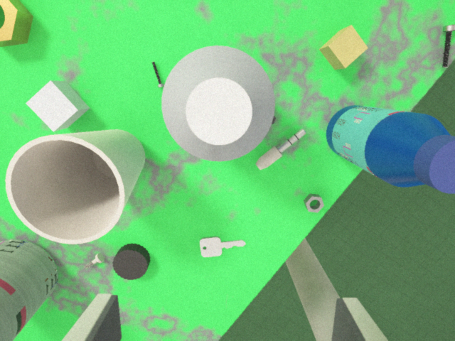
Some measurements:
Operator: How far must I push the gripper forward so the fingertips line up with the cup seen at column 74, row 182 in cm?
Robot: 13.4 cm.
Operator: What's the sideways correction so the jaws line up with the cap seen at column 131, row 261 in cm?
Robot: It's 9.6 cm left.
Operator: What 3D move, in the hand's own frame, puts the fingertips on the plug seen at column 276, row 152 in cm?
Robot: About 4.3 cm right, 2.8 cm up and 17.2 cm forward.
Operator: In this picture, how far from the camera is the key seen at column 217, row 246 in cm?
Robot: It's 30.0 cm away.
